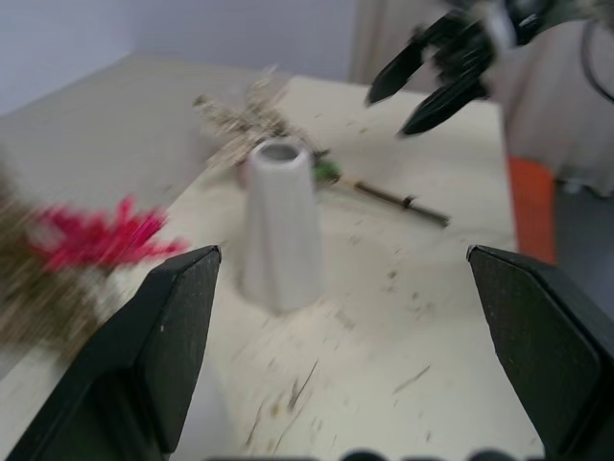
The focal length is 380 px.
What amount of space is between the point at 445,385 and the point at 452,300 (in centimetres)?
8.6

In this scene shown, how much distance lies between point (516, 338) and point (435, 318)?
26.4cm

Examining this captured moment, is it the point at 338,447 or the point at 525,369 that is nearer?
the point at 525,369

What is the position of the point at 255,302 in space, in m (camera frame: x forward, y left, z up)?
(0.335, 0.045, -0.062)

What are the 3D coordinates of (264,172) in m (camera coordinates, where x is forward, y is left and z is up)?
(0.256, 0.029, 0.040)

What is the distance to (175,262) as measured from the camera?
0.085m

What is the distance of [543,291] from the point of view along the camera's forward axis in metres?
0.071

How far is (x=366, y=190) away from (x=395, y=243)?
0.247ft

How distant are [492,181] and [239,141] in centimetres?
32.5

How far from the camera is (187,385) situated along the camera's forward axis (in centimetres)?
7.9

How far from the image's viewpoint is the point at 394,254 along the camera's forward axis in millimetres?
387

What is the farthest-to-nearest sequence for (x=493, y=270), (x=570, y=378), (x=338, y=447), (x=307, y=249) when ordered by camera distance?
(x=307, y=249) → (x=338, y=447) → (x=493, y=270) → (x=570, y=378)

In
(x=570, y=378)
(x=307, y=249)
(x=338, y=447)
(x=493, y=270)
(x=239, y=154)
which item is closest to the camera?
(x=570, y=378)

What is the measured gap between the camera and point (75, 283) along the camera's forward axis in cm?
13.2

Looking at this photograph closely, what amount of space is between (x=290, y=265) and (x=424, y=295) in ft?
0.447

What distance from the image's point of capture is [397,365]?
29.7cm

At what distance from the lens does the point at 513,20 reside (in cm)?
30.4

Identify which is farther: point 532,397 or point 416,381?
point 416,381

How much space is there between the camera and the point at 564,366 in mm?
65

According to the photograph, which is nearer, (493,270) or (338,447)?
(493,270)

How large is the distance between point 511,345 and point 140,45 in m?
0.977

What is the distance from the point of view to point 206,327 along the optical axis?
92 millimetres

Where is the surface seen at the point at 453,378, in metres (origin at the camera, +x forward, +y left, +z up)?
(0.290, -0.112, -0.114)
